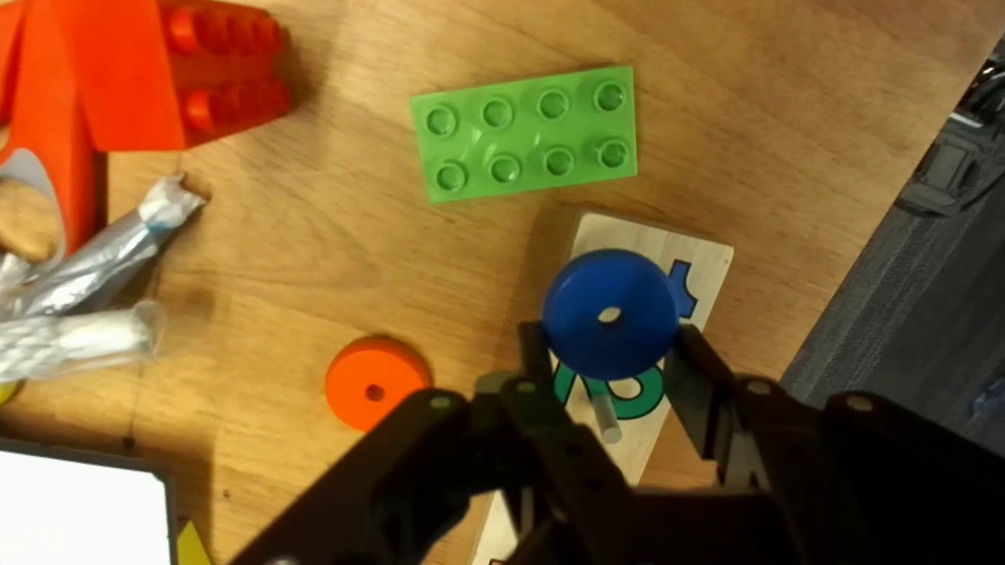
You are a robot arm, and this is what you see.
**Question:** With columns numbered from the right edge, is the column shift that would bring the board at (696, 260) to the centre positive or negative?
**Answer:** positive

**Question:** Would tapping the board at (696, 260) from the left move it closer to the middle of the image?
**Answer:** no

